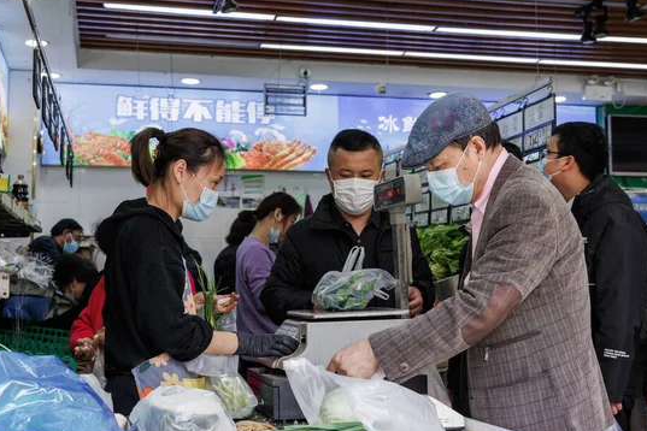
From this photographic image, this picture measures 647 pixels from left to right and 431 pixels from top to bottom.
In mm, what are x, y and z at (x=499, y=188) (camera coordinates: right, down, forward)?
(512, -79, 2193)

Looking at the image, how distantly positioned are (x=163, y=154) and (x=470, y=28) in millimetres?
6736

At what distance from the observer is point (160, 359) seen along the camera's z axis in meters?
2.21

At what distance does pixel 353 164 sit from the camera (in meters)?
3.29

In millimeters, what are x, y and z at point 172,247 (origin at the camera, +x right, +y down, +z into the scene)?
(-460, 98, 2305)

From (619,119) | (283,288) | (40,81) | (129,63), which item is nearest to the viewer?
(283,288)

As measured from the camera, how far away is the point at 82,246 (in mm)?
9107

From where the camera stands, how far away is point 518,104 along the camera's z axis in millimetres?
5289

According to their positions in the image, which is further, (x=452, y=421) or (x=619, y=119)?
(x=619, y=119)

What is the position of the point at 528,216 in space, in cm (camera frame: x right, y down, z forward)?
(55, 0, 203)

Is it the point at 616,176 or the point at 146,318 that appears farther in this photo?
the point at 616,176

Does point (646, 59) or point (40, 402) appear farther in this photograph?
point (646, 59)

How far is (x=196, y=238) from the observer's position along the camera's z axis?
10.1 meters

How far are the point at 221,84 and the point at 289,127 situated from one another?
1.12 m

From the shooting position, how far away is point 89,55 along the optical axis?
9.39 m

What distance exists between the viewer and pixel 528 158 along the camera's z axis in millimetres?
4961

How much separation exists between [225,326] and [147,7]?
5765mm

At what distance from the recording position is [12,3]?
7.09m

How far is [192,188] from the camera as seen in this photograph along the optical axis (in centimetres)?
251

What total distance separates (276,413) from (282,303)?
92cm

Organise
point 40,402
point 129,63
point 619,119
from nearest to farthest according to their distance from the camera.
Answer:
point 40,402 < point 129,63 < point 619,119

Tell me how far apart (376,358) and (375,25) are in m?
6.87

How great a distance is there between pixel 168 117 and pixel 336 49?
8.52ft
